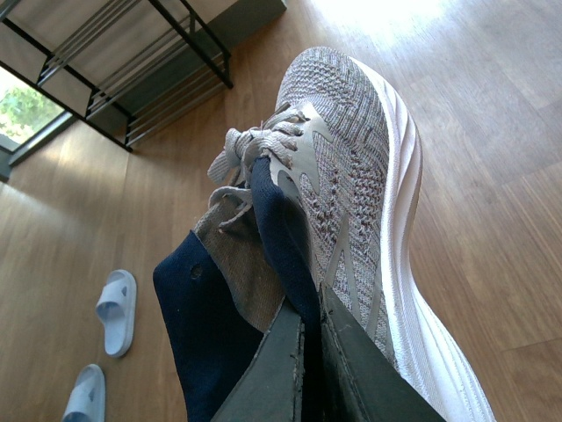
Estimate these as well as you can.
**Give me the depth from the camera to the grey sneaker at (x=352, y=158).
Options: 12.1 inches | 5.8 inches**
5.8 inches

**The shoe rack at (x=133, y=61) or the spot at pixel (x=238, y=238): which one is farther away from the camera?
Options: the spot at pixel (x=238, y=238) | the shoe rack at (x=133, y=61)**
the shoe rack at (x=133, y=61)

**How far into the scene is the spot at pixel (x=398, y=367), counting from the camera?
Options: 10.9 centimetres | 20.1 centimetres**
10.9 centimetres

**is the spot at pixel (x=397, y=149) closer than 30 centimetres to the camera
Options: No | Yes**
Yes

